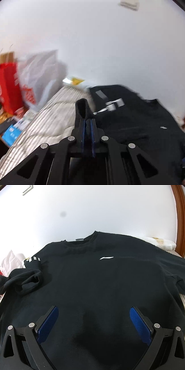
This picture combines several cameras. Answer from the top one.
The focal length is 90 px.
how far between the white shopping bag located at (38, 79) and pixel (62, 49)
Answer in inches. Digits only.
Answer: 7.4
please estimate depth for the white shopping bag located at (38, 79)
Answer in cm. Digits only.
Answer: 32.8
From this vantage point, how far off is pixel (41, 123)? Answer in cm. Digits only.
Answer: 20.3
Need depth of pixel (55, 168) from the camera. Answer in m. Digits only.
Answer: 0.036
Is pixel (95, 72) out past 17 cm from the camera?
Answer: yes
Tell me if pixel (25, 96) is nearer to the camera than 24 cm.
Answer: no
